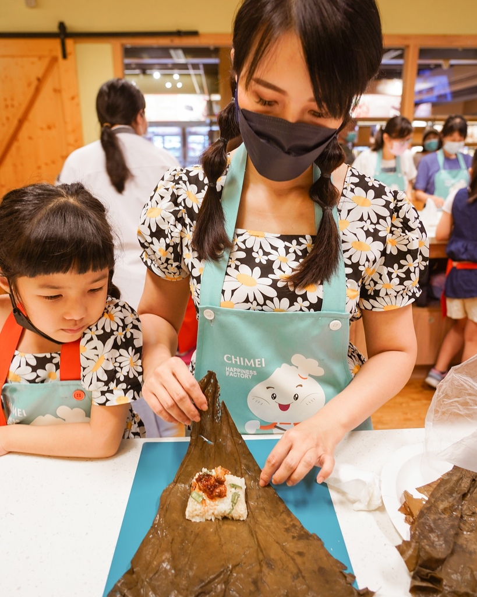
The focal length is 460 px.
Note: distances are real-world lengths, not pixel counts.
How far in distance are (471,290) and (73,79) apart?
430 cm

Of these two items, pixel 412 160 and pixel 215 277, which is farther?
pixel 412 160

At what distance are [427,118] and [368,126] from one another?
2.26ft

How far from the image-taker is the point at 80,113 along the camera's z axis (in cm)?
489

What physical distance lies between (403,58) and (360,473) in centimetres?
527

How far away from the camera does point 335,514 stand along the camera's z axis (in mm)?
839

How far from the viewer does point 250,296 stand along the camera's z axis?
1.03 metres

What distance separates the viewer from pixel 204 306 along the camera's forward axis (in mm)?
1039

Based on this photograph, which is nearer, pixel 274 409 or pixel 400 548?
pixel 400 548

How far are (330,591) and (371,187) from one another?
0.82 m

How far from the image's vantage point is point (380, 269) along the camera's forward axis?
3.51 feet

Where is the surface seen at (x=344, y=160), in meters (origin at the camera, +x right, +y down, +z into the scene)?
(0.25, -0.32, 1.07)

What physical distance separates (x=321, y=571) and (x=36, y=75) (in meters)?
5.33

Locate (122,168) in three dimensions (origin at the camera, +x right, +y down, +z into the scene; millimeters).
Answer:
(-554, -622, 2195)

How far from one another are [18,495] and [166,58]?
5193 mm

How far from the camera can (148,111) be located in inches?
204

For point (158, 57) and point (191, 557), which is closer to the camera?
point (191, 557)

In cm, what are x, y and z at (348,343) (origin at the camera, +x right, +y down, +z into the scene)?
(26, 11, 110)

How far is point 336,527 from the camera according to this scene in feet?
2.65

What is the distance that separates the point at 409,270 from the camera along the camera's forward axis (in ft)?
3.50

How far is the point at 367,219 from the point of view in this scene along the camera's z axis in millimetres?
1054

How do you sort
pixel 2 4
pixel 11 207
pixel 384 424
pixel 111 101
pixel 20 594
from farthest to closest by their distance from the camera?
1. pixel 2 4
2. pixel 384 424
3. pixel 111 101
4. pixel 11 207
5. pixel 20 594

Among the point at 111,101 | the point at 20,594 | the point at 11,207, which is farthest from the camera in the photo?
the point at 111,101
